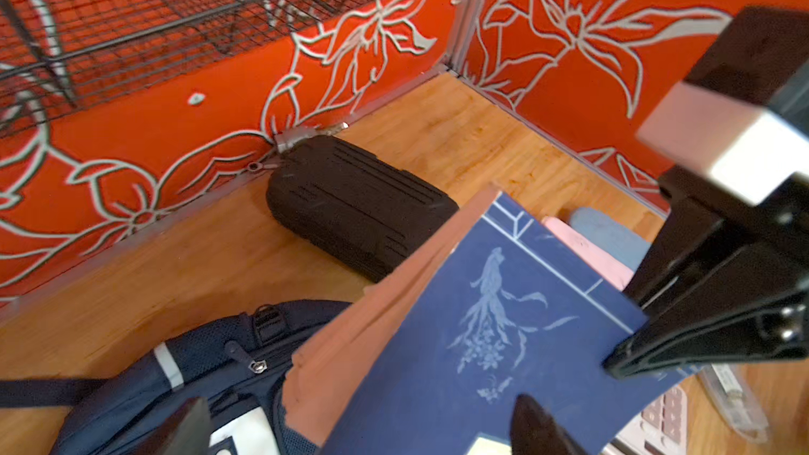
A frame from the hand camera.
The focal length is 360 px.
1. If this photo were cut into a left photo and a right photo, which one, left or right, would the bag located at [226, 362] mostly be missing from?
right
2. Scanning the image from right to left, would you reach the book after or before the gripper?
before
